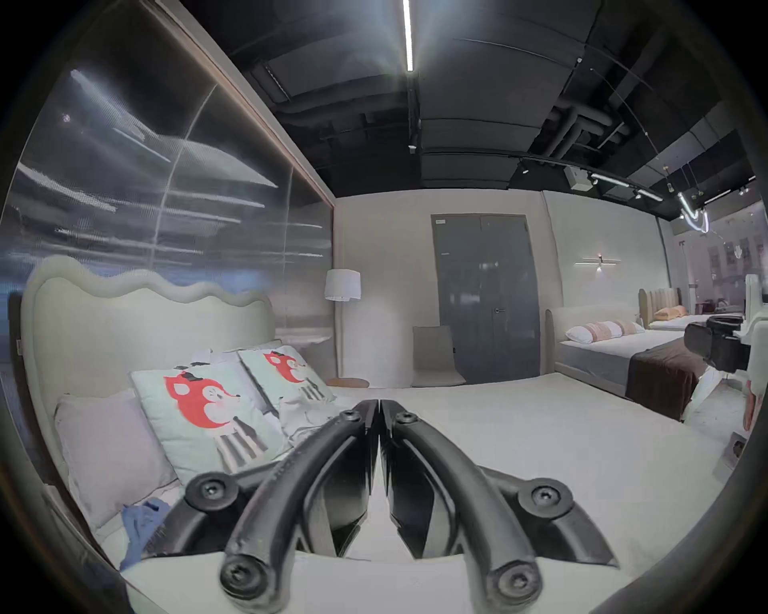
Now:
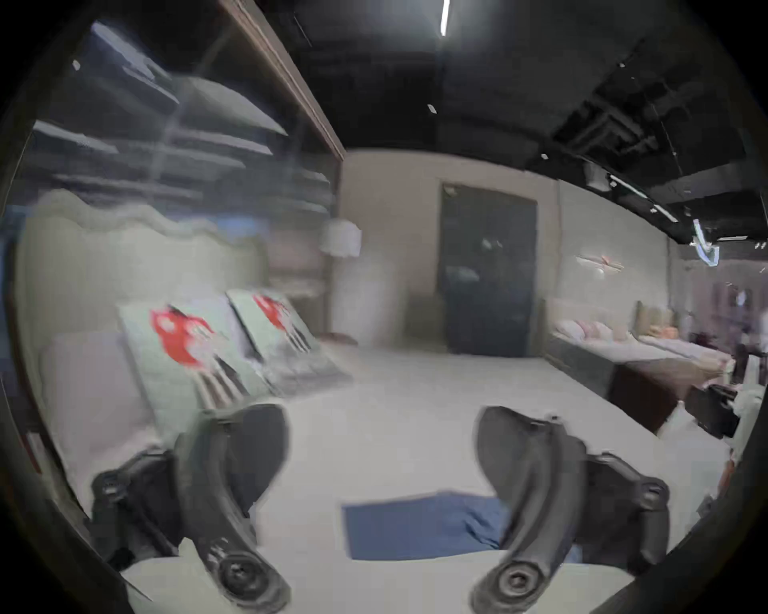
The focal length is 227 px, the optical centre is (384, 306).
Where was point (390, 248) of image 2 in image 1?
[391, 287]
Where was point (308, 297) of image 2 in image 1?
[317, 345]
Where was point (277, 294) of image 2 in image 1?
[286, 348]
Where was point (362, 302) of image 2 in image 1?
[370, 344]
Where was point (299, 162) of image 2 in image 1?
[293, 213]
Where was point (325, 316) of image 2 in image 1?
[336, 363]
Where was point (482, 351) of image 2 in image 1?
[496, 374]
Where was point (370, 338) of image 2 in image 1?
[382, 379]
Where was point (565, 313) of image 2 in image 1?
[571, 320]
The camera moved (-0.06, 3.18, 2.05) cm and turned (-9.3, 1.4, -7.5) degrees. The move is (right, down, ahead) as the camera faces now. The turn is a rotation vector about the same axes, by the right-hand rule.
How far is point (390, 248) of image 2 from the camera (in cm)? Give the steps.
In image 1: (391, 287)
Lens distortion: small
Corrected for the turn = (391, 287) rotated by (9.3, -1.4, 7.5) degrees = (391, 250)
Parallax in y = 250 - 248 = 2 px, too small to triangulate
Depth ≈ 287.0 cm
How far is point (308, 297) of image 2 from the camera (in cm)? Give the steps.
In image 1: (317, 345)
Lens distortion: small
Corrected for the turn = (317, 345) rotated by (9.3, -1.4, 7.5) degrees = (310, 299)
Parallax in x = 310 - 308 = 2 px, too small to triangulate
Depth ≈ 232.4 cm
